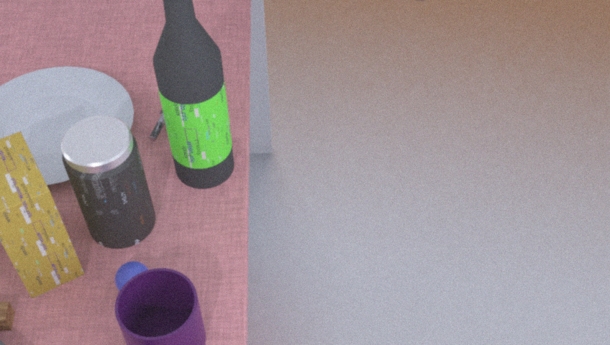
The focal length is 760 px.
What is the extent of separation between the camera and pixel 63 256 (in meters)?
0.84

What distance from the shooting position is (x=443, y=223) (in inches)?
73.01

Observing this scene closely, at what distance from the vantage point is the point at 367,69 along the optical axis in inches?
87.16

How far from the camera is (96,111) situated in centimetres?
104.7

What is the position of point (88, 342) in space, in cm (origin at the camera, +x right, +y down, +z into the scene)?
(-23.5, 18.5, 82.5)

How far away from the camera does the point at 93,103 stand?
1056mm

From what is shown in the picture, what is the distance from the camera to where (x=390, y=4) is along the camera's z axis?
240.8cm

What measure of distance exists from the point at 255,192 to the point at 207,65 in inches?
43.65

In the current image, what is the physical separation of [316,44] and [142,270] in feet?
5.06

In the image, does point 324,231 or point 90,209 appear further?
point 324,231

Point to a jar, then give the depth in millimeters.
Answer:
(108, 181), 806 millimeters

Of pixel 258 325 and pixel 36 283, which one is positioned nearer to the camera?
pixel 36 283

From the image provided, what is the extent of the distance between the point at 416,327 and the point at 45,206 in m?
1.08

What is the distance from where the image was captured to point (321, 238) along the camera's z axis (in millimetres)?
1826

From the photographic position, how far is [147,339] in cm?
73.8

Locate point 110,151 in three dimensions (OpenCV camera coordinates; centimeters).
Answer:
(-20.4, -2.2, 79.8)

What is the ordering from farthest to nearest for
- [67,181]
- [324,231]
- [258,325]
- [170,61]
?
[324,231] > [258,325] > [67,181] > [170,61]

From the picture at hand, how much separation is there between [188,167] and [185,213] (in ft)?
0.19
